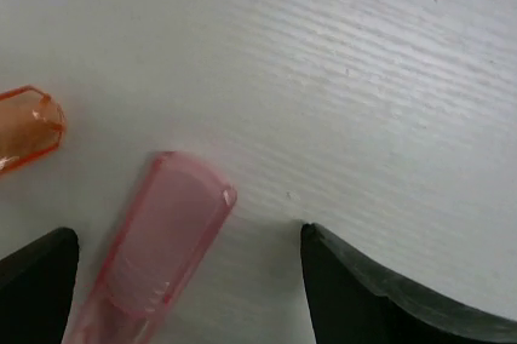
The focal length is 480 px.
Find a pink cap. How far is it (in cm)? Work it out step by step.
Location: (183, 204)
Opposite edges: (104, 262), (175, 298)
Span in pixels = sqrt((175 - 104)^2 + (298 - 262)^2) = 80 px
True span: about 2.5 cm
Depth = focal length * true span / span in pixels = 480 * 2.5 / 80 = 15.0 cm
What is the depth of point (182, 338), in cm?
15.7
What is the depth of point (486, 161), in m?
0.148
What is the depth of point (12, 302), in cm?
9.9
